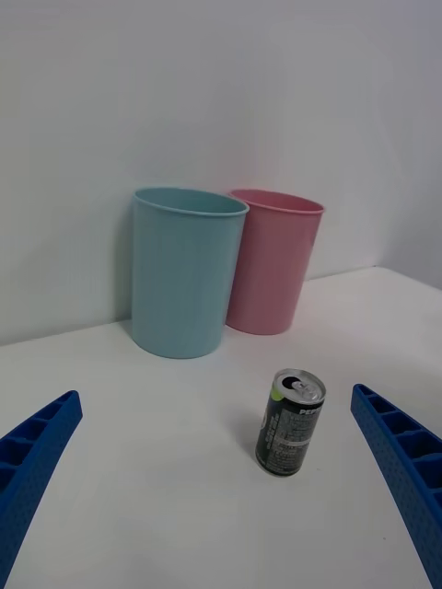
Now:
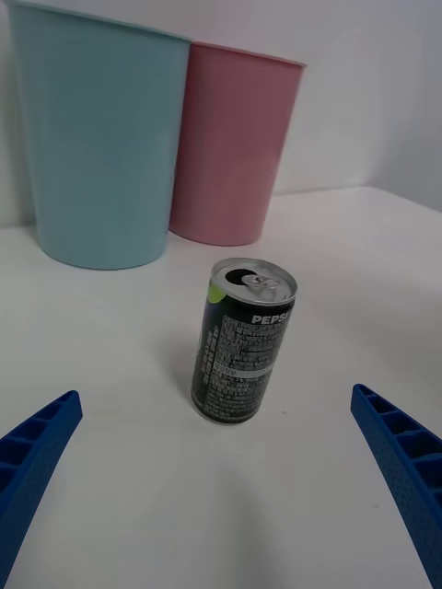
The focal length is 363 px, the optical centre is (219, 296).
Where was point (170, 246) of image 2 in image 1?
[226, 336]
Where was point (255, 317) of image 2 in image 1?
[301, 410]
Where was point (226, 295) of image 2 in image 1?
[284, 397]
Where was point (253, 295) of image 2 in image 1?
[299, 396]
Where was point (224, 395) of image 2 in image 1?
[280, 456]
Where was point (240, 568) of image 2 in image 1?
[297, 564]
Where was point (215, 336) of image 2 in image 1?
[276, 419]
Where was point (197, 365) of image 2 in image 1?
[261, 436]
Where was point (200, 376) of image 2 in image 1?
[264, 444]
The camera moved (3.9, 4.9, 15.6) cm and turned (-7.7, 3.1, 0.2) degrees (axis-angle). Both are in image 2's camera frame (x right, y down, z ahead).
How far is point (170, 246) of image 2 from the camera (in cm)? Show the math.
Match in image 1: (226, 336)
Lens distortion: small
Without the rotation = (226, 336) rotated by (7.7, -3.1, -0.2) degrees = (206, 287)
Parallax in y = 287 - 246 = 41 px
Pixels from centre = 287 - 296 = -9 px
Depth = (focal length × move down - pixels from centre × move ahead) / parallax = (363 × 4.9 - (-9) × 15.6) / 41 = (1778.7 - (-140.4)) / 41 = 1919.1 / 41 = 46.8 cm
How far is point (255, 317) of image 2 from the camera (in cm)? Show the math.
Match in image 1: (301, 410)
Lens distortion: small
Without the rotation = (301, 410) rotated by (7.7, -3.1, -0.2) degrees = (279, 357)
Parallax in y = 357 - 317 = 40 px
Pixels from centre = 357 - 296 = 61 px
Depth = (focal length × move down - pixels from centre × move ahead) / parallax = (363 × 4.9 - 61 × 15.6) / 40 = (1778.7 - 951.6) / 40 = 827.1 / 40 = 20.7 cm
